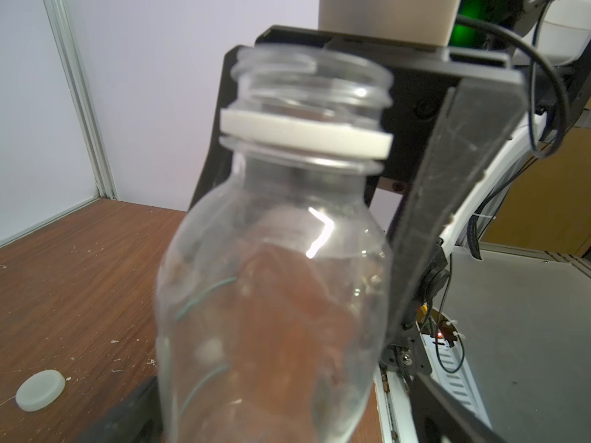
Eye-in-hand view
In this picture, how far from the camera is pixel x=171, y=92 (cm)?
56.9
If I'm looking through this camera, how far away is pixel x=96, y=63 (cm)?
55.6
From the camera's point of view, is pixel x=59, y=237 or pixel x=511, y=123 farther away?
pixel x=59, y=237
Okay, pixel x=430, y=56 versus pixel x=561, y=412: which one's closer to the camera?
pixel x=430, y=56
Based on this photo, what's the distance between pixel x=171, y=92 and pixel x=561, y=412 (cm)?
84.0
